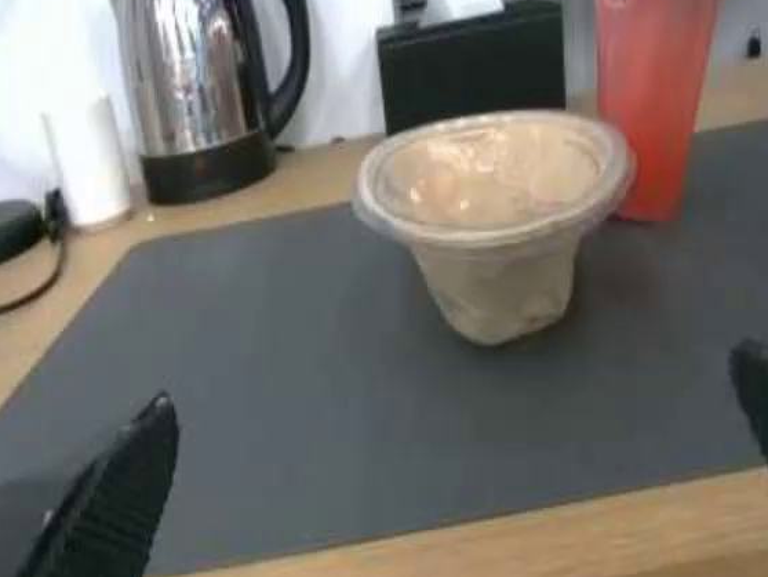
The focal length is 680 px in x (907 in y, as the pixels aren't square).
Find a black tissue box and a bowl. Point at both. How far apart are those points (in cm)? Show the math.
Black tissue box: pixel (488, 62), depth ≈ 71.9 cm
Bowl: pixel (492, 198), depth ≈ 44.4 cm
Difference in the image plane ≈ 15.4 cm
Depth difference = 71.9 - 44.4 = 27.5 cm
Distance = √(difference in the image plane² + depth difference²) = √(15.4² + 27.5²) = 31.5 cm
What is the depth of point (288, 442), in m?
0.322
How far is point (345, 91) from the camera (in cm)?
84.2
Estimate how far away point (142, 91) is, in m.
0.696
